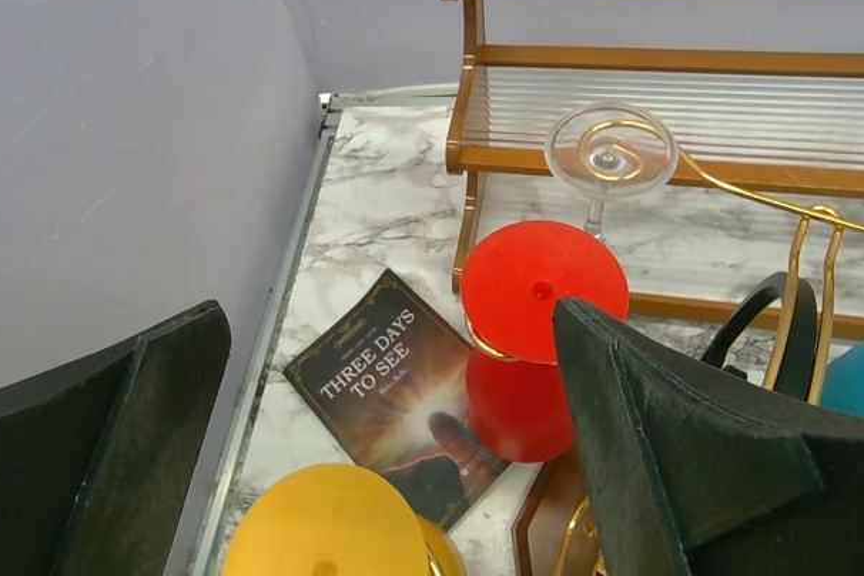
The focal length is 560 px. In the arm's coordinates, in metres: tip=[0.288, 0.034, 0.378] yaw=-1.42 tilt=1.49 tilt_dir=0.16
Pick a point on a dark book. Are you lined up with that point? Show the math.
Dark book: at (381, 377)
Where the gripper would land, going straight down: (469, 525)
Error right in the picture ≈ -0.073 m
Error up in the picture ≈ 0.124 m
Picture right, in the arm's axes = (cos(yaw), sin(yaw)) = (cos(-1.42), sin(-1.42)) = (0.150, -0.989)
Picture up, in the arm's axes = (-sin(yaw), cos(yaw)) = (0.989, 0.150)
Move = error right × picture right + error up × picture up = -0.073 × (0.150, -0.989) + 0.124 × (0.989, 0.150) = (0.112, 0.091) m
Goal = tip + move = (0.288, 0.034) + (0.112, 0.091) = (0.400, 0.125) m
Length of the move = √(0.112² + 0.091²) = 0.144 m
Lined up (within 0.02 m)? 0.144 ≥ 0.02, so no
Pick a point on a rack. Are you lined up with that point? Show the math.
Rack: at (752, 113)
Where the gripper would land, going straight down: (469, 525)
Error right in the picture ≈ 0.257 m
Error up in the picture ≈ 0.273 m
Picture right, in the arm's axes = (cos(yaw), sin(yaw)) = (cos(-1.42), sin(-1.42)) = (0.150, -0.989)
Picture up, in the arm's axes = (-sin(yaw), cos(yaw)) = (0.989, 0.150)
Move = error right × picture right + error up × picture up = 0.257 × (0.150, -0.989) + 0.273 × (0.989, 0.150) = (0.309, -0.213) m
Goal = tip + move = (0.288, 0.034) + (0.309, -0.213) = (0.597, -0.179) m
Length of the move = √(0.309² + (-0.213)²) = 0.375 m
Lined up (within 0.02 m)? 0.375 ≥ 0.02, so no
